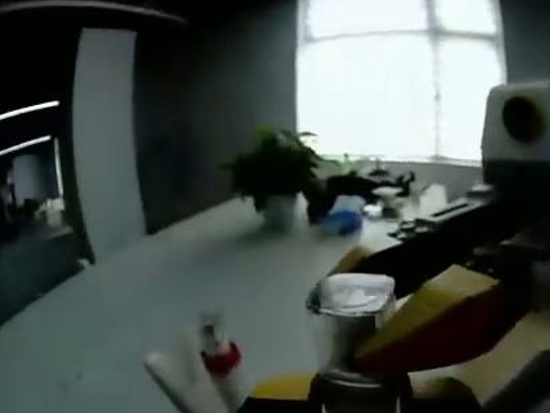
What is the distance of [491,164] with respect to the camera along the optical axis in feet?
0.423

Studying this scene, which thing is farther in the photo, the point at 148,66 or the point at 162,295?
the point at 148,66

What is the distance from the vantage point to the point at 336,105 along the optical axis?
221.5 cm

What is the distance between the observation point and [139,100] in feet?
9.190

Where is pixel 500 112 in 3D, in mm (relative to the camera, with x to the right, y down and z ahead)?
(114, -57, 112)

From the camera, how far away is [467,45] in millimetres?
1547

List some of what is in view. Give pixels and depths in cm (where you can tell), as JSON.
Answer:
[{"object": "small bottle", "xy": [357, 384], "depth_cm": 7.6}, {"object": "white table", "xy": [80, 365]}, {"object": "white tube", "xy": [179, 384], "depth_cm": 19.6}, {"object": "potted plant", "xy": [276, 172], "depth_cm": 96.9}, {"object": "red-capped little bottle", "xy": [219, 358], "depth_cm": 24.4}]

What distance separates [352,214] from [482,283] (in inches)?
34.79

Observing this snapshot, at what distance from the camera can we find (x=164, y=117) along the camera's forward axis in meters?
2.940

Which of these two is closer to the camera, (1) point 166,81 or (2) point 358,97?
(2) point 358,97

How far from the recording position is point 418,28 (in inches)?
67.81

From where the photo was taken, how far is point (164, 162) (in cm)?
304.0

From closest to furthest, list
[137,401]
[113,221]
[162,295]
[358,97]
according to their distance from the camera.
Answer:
[137,401] < [162,295] < [358,97] < [113,221]

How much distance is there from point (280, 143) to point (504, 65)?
6.023ft

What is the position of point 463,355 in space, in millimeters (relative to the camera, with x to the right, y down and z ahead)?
(56, 46, 65)

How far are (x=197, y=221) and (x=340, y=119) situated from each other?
148.6 centimetres

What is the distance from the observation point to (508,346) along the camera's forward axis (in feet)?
0.977

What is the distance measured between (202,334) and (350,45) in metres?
2.399
